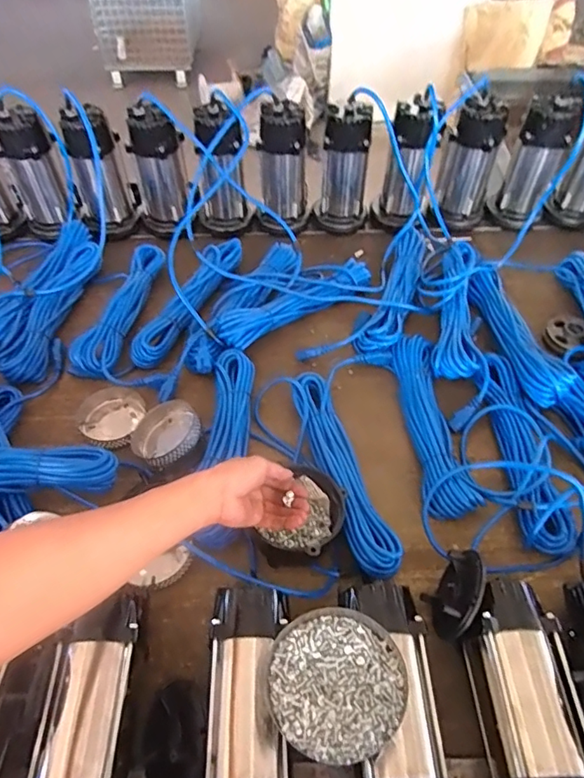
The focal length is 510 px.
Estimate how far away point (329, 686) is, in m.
0.487
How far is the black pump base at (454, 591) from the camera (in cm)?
60.9
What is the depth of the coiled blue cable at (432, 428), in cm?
79.5
